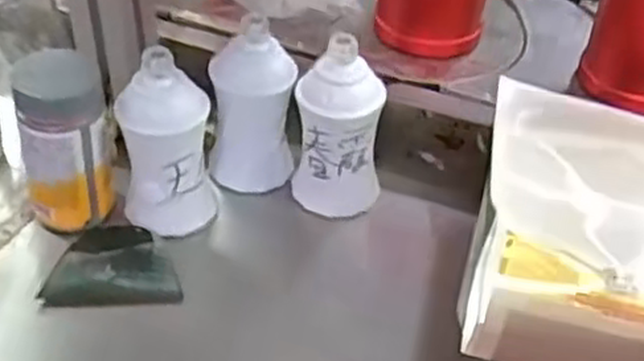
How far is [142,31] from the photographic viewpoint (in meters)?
0.56

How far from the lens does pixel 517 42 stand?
2.271 ft

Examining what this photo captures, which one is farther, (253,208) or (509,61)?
(509,61)

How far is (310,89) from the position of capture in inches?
20.70

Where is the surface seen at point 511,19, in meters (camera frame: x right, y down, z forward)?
(0.161, -0.137, 0.712)

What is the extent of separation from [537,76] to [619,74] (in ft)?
0.21

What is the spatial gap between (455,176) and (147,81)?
24.2 centimetres

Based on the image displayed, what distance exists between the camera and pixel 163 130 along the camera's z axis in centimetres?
49.9

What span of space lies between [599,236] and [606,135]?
0.10 metres

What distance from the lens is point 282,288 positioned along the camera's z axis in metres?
0.58

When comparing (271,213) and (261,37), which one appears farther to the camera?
(271,213)

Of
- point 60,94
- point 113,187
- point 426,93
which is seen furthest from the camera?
point 426,93

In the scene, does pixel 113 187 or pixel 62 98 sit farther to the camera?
pixel 113 187

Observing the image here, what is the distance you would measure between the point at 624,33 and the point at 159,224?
1.164ft

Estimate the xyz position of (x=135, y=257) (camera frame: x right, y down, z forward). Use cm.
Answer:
(-11.5, 4.7, 51.4)

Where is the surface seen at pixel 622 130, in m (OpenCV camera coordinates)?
(0.195, -0.033, 0.543)

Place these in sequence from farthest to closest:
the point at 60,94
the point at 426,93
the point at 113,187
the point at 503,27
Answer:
the point at 503,27 → the point at 426,93 → the point at 113,187 → the point at 60,94

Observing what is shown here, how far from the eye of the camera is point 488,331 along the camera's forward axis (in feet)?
1.14

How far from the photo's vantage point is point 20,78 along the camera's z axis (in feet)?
1.60

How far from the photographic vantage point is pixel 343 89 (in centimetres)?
51.4

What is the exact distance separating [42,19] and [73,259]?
0.602 ft

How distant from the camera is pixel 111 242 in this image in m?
0.53

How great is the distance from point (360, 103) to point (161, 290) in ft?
0.55
